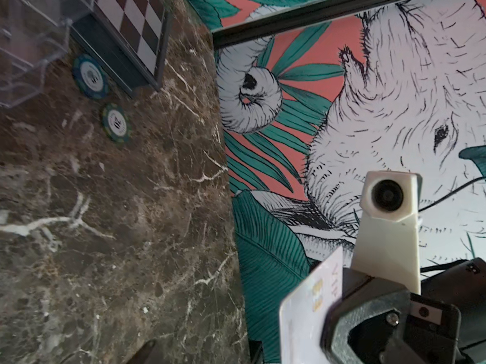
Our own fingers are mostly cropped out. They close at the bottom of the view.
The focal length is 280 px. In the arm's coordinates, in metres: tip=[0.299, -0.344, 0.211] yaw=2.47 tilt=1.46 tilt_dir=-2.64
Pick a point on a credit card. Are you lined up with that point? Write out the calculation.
Credit card: pixel (305, 355)
Where the gripper would land if lowered straight down: left of the picture
Gap right in the picture ≈ 0.027 m
Gap up in the picture ≈ 0.005 m
Picture right, in the arm's axes = (cos(yaw), sin(yaw)) = (cos(2.47), sin(2.47)) = (-0.783, 0.622)
Picture up, in the arm's axes = (-sin(yaw), cos(yaw)) = (-0.622, -0.783)
Move = gap right × picture right + gap up × picture up = 0.027 × (-0.783, 0.622) + 0.005 × (-0.622, -0.783) = (-0.024, 0.013) m
New position = tip + move = (0.299, -0.344) + (-0.024, 0.013) = (0.275, -0.331) m
Distance to move = √((-0.024)² + 0.013²) = 0.027 m
Lined up (within 0.02 m)? 0.027 ≥ 0.02, so no
